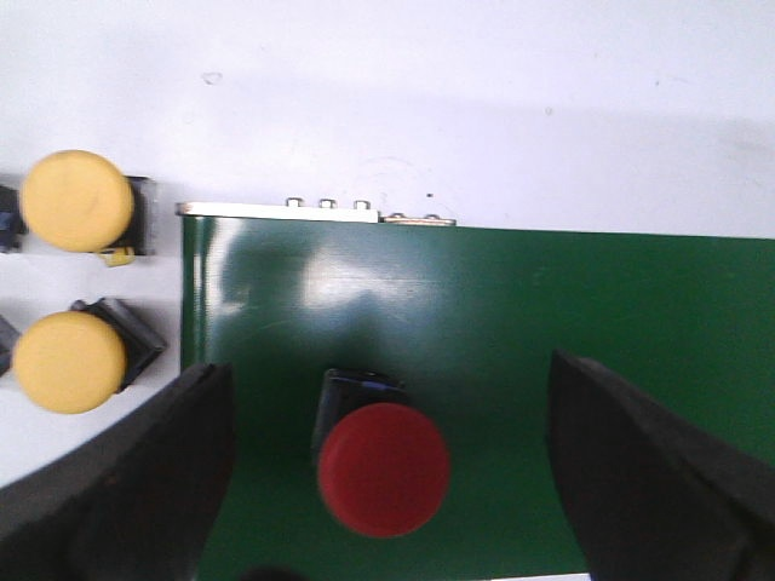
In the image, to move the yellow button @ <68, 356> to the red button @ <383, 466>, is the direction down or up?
Down
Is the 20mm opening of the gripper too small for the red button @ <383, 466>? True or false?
True
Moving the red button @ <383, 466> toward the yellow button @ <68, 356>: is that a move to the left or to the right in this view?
Left
